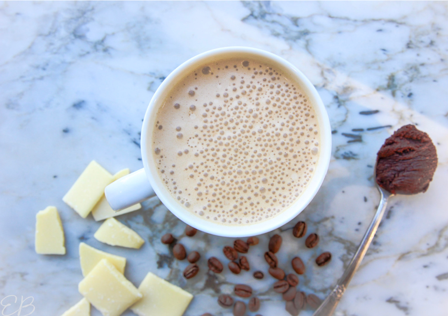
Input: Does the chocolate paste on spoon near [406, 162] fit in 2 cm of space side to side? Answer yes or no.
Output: No
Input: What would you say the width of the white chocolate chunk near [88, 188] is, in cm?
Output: 1.8
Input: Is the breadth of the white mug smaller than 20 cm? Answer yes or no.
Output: Yes
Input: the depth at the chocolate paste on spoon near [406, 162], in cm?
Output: 20.1
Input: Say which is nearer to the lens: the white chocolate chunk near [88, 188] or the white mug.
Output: white mug
